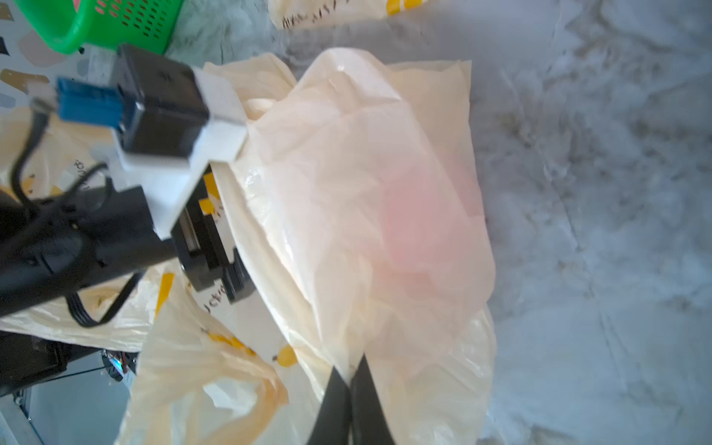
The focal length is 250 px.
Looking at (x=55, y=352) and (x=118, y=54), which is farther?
(x=55, y=352)

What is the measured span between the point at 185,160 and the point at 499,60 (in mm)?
226

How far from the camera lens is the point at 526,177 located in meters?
0.19

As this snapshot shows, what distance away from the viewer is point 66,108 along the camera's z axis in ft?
0.30

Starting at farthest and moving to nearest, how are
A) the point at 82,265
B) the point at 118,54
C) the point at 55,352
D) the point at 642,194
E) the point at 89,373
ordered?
the point at 89,373
the point at 55,352
the point at 642,194
the point at 82,265
the point at 118,54

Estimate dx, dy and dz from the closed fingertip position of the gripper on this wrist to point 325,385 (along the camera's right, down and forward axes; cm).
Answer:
(-1.1, 0.9, 0.2)

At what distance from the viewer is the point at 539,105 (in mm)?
183

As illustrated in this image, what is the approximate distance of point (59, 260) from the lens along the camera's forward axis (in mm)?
132

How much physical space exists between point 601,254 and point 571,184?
0.05m

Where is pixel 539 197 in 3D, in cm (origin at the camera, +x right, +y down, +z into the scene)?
(14.0, -1.7, 18.5)

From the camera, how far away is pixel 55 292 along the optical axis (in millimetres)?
136

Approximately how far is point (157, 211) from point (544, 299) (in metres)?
0.26

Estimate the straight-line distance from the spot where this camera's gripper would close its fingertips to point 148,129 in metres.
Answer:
0.12

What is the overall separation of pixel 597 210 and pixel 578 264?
37mm

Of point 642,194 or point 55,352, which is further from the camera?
point 55,352

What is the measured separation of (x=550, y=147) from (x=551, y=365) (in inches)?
5.92

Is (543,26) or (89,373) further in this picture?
(89,373)

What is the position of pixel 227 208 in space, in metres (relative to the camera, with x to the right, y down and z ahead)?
(-0.061, -0.006, 0.124)

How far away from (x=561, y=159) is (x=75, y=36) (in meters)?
0.49

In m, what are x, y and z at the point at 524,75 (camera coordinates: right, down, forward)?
(0.130, -0.101, 0.186)

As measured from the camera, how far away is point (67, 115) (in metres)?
0.09

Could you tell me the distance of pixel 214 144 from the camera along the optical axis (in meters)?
0.12

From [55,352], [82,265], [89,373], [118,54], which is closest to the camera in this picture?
[118,54]

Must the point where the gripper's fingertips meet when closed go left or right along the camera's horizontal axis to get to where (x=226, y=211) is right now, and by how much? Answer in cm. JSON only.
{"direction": "left", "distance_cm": 6.2}

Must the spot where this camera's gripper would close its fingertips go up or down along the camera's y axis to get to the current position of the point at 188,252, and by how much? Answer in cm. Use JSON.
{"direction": "up", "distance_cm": 3.2}

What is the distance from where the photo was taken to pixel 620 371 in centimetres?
16.9

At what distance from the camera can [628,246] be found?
0.17 metres
